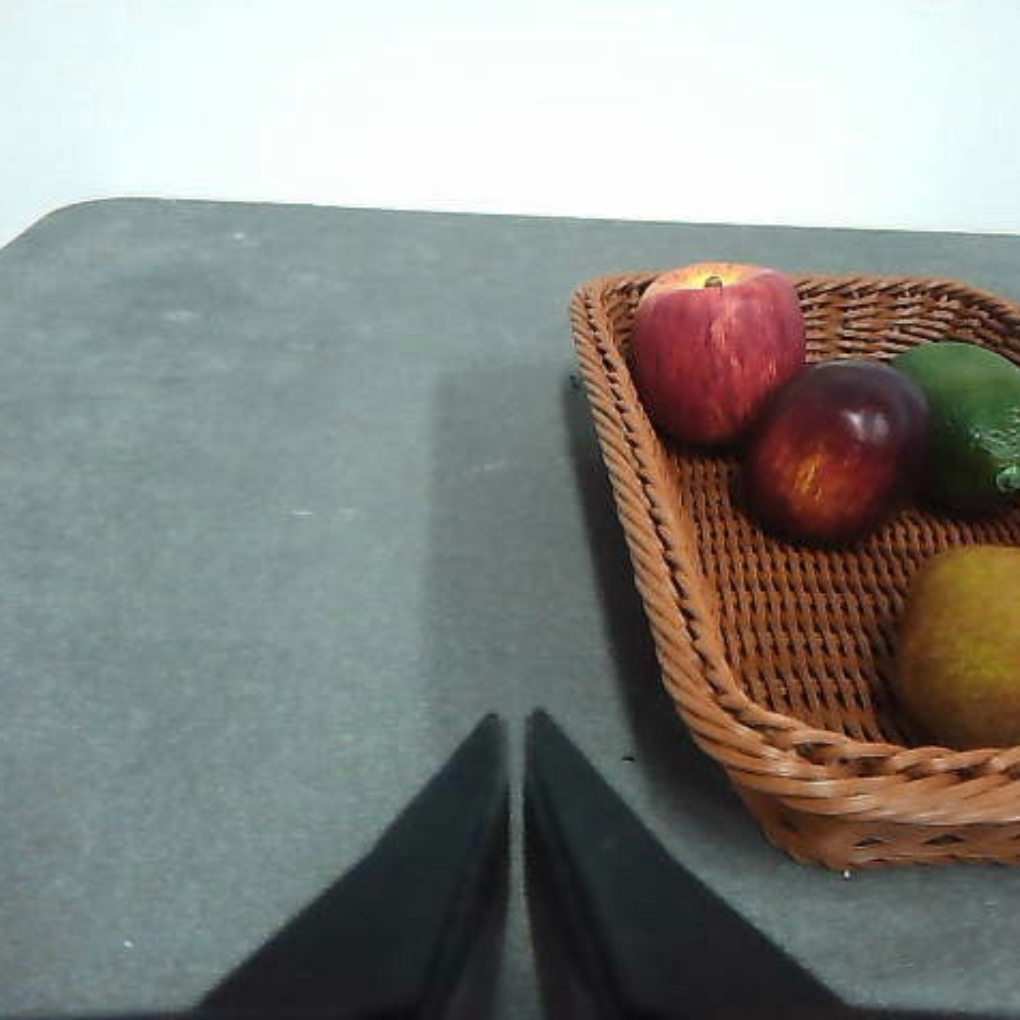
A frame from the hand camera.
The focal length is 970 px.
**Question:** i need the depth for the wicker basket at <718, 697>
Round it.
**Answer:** 0.21 metres

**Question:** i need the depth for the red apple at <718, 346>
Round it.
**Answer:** 0.36 metres

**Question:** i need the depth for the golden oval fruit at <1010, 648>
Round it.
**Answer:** 0.24 metres

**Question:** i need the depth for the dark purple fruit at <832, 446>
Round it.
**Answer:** 0.32 metres

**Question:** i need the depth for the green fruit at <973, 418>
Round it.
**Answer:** 0.35 metres

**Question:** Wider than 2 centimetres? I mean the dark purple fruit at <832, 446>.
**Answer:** yes

